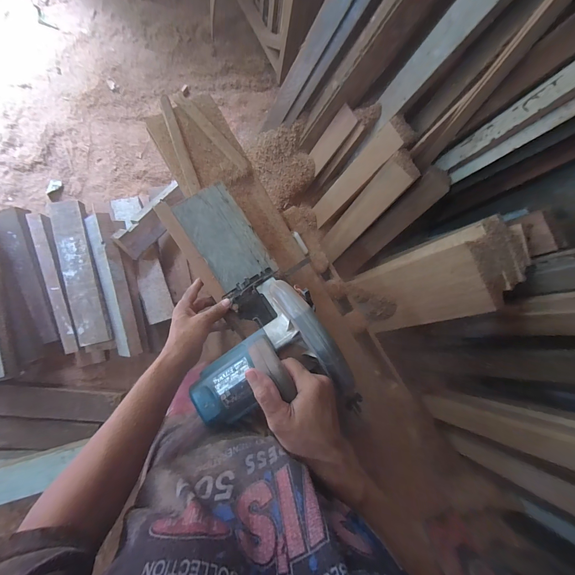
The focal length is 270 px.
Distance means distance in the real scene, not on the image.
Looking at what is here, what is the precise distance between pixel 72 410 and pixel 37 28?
1.628 m

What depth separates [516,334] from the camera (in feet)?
3.451

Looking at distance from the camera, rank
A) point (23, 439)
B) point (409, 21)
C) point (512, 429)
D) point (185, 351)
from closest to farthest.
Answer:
point (185, 351)
point (409, 21)
point (23, 439)
point (512, 429)

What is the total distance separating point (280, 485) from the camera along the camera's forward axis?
27.5cm

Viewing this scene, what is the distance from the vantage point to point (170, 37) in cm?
124.0

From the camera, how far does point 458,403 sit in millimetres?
1353

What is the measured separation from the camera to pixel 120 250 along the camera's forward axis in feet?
3.304

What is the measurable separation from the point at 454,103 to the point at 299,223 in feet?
1.650

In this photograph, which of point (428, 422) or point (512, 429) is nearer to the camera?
point (512, 429)

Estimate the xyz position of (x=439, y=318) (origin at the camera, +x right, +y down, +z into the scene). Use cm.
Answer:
(49.4, 10.0, 87.1)

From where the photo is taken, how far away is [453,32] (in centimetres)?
59.4

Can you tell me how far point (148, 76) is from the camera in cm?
123.0

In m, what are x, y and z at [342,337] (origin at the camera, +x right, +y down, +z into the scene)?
(0.125, 0.114, 0.614)

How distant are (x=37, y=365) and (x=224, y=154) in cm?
122.0

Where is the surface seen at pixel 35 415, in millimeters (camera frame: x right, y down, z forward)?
(-1015, 516, 1079)

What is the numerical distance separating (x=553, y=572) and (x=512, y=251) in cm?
160.8

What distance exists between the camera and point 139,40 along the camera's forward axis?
1.213m

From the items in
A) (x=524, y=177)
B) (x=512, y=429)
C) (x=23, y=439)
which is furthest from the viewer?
(x=512, y=429)

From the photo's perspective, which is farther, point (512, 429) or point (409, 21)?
point (512, 429)

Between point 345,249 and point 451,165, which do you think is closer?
point 451,165

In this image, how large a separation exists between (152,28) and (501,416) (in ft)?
7.745

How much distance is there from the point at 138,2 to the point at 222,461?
6.064ft

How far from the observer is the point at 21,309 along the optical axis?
1.010 meters
